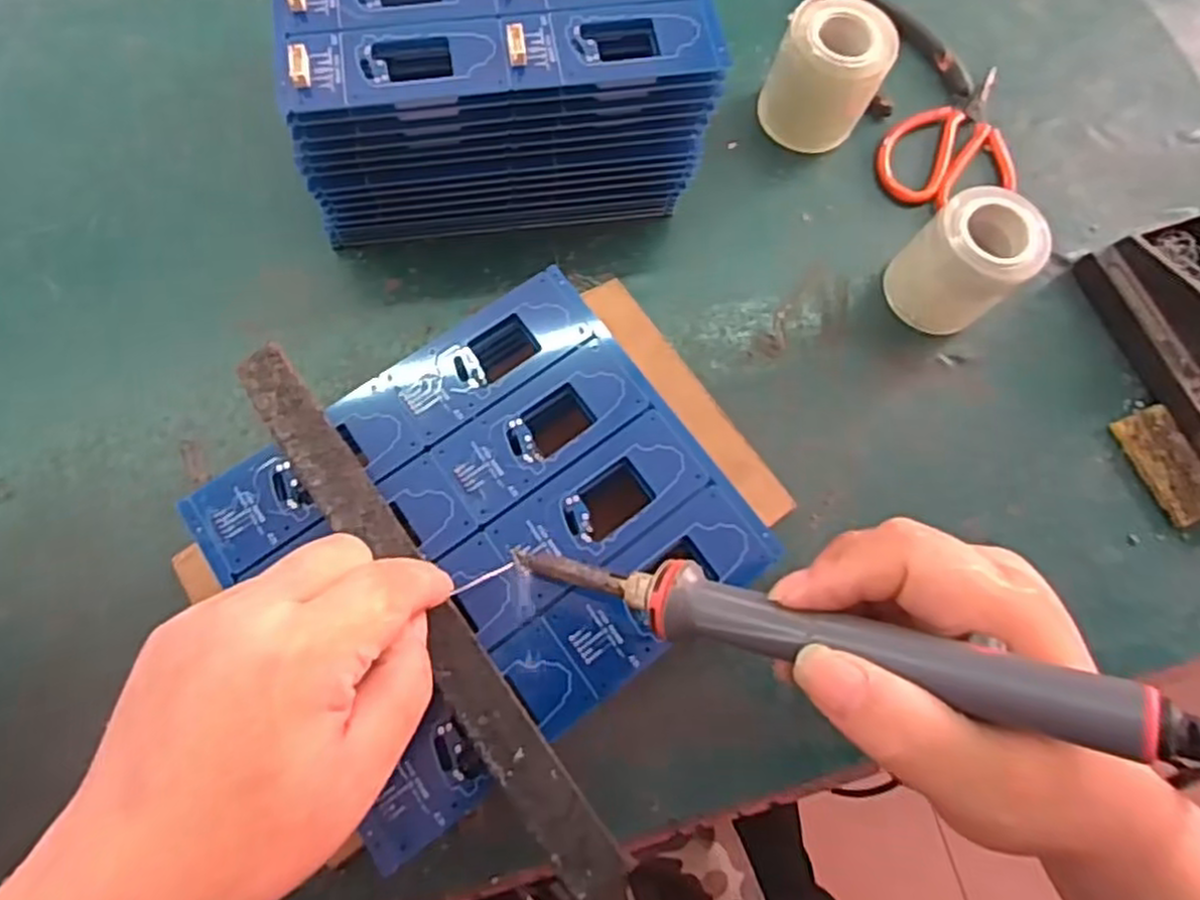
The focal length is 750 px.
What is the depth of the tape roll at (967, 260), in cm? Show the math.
Opposite edges: (896, 316), (1034, 205)
Real size ≈ 9.1 cm
Size in pixels = √((1034 − 896)² + (316 − 205)²) = 177 px
Distance from the camera = focal length × real size ÷ size in pixels = 750 × 9.1 ÷ 177 = 38.6 cm
